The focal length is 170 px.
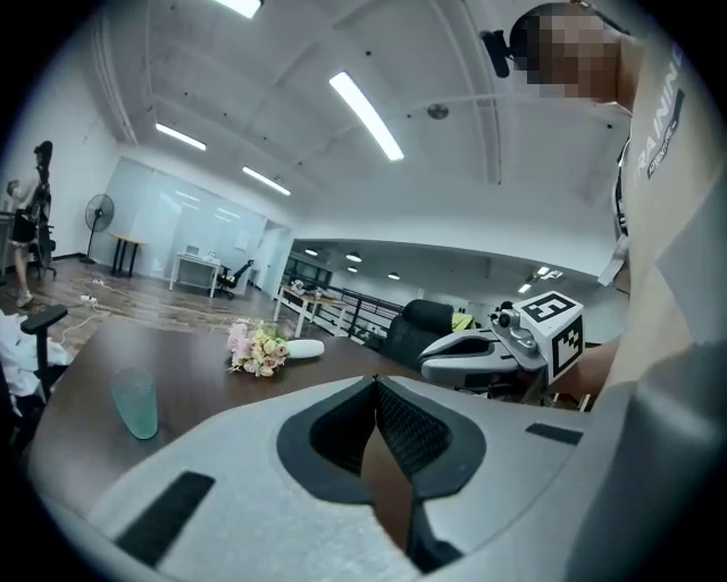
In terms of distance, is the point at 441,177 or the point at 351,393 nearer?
the point at 351,393

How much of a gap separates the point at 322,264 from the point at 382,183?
9.996ft

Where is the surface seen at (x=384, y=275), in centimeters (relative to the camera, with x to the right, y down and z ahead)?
(46.3, -44.7, 496.1)

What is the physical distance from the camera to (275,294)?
16.229 ft

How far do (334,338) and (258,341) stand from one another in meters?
0.625

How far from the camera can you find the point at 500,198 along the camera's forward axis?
2.076 meters

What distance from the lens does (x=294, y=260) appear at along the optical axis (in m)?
5.370

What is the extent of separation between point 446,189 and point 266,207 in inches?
184.91

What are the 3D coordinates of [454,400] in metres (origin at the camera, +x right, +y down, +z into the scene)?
(0.041, 0.052, 0.069)

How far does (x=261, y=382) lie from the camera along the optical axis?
0.406 metres

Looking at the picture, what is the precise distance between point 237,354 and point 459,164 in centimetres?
344.3

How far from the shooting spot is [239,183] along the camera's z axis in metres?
3.533

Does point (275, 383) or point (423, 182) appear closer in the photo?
point (275, 383)

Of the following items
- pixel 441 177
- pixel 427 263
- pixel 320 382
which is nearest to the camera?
pixel 320 382

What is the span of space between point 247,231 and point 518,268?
24.553 ft

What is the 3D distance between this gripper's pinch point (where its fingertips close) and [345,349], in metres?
0.853

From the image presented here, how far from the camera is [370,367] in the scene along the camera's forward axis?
2.531 ft

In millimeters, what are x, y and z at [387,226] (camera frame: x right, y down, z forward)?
(371, -1235, 3173)

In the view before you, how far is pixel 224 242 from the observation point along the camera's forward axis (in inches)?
142.52

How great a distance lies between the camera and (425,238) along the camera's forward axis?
8.950 feet

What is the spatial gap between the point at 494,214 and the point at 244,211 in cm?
567.2

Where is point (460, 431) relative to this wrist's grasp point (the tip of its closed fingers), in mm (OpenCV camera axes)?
(23, -5, -65)

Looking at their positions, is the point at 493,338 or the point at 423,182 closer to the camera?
the point at 493,338

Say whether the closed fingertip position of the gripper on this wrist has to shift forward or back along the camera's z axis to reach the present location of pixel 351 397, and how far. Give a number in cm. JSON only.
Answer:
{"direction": "back", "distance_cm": 2.9}

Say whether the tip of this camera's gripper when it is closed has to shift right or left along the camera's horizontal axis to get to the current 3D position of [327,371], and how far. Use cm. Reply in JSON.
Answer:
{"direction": "left", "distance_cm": 16.5}

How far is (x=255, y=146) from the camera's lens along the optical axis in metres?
2.852

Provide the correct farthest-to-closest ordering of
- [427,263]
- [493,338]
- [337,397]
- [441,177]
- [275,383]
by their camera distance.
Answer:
[427,263], [441,177], [275,383], [493,338], [337,397]
